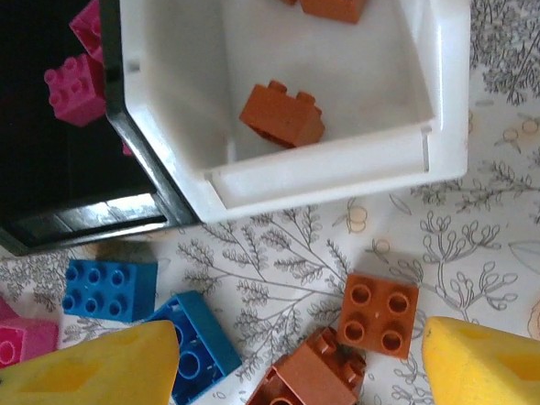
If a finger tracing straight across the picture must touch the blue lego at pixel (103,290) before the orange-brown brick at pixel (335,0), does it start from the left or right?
Left.
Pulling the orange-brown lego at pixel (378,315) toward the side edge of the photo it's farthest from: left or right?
Left.
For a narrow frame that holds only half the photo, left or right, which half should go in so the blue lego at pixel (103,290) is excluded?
Right.
